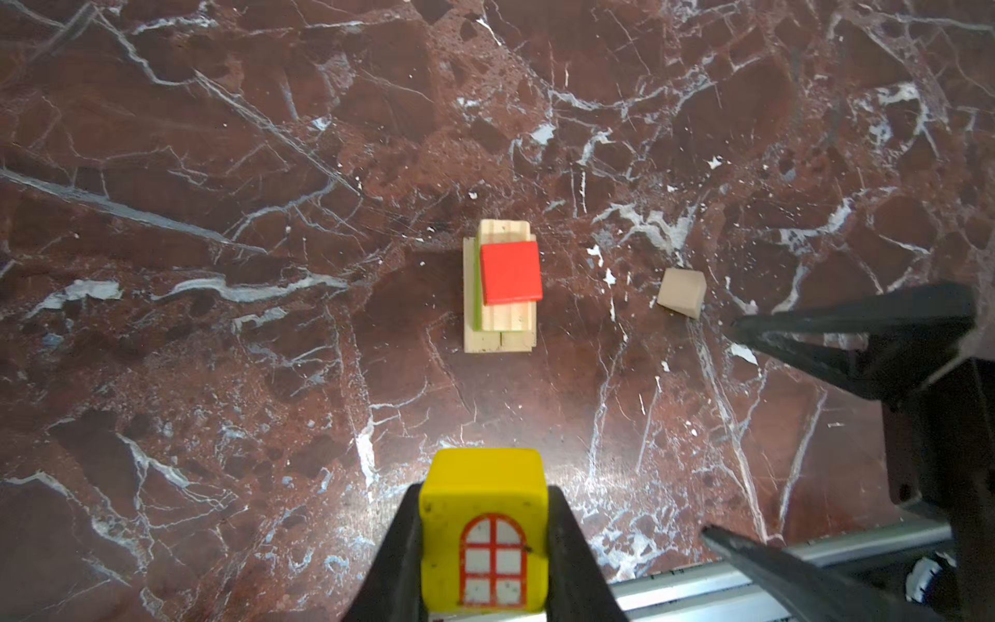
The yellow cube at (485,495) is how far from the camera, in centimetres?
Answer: I'd say 7.8cm.
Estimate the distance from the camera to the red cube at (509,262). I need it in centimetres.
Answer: Its depth is about 18.5cm.
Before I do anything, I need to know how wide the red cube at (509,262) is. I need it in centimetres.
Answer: It measures about 3.1cm.
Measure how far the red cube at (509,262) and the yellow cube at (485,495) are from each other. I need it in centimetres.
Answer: I get 12.5cm.
